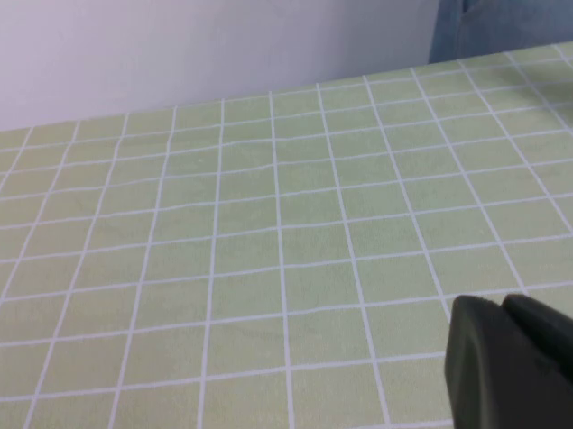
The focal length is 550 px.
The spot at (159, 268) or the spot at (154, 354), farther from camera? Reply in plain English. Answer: In terms of distance to the camera, between the spot at (159, 268) and the spot at (154, 354) the larger belongs to the spot at (159, 268).
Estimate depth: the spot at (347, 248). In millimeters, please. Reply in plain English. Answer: The spot at (347, 248) lies at roughly 389 millimeters from the camera.
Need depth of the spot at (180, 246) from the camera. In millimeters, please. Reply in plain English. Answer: The range from the camera to the spot at (180, 246) is 413 millimeters.
